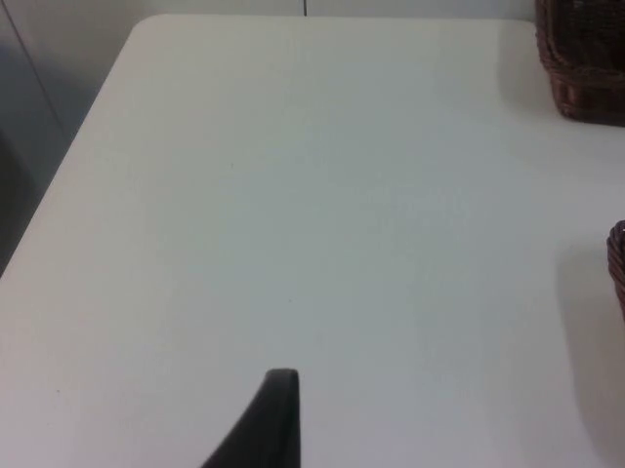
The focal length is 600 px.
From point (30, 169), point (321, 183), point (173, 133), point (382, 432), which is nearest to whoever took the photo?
point (382, 432)

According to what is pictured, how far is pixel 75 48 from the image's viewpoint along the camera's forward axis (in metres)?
0.826

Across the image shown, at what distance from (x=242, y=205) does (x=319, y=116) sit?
0.146m

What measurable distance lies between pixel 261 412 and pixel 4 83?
945 mm

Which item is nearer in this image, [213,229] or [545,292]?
[545,292]

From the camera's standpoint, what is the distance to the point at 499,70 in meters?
0.672

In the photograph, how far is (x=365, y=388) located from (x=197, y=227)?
211mm

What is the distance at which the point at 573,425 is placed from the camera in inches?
16.01

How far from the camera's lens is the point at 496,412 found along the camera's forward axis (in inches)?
16.30

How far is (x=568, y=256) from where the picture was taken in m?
0.499

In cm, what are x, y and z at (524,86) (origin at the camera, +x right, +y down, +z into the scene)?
(22.5, -17.2, 65.1)

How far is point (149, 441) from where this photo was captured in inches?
16.08

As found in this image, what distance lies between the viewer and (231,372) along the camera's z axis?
43.9 centimetres

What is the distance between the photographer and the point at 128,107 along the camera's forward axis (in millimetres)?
648

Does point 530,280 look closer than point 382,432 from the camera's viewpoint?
No

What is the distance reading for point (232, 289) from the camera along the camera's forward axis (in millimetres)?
488

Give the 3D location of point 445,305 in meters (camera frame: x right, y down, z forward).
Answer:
(0.102, 0.048, 0.471)

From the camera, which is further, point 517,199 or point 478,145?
point 478,145

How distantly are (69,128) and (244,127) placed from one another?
45.1 centimetres

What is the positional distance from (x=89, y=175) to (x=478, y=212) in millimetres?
367

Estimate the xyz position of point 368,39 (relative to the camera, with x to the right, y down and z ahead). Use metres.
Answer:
(0.062, -0.247, 0.721)

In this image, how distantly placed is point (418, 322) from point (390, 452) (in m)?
0.105

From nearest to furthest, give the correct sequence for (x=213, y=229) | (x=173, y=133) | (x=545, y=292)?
1. (x=545, y=292)
2. (x=213, y=229)
3. (x=173, y=133)
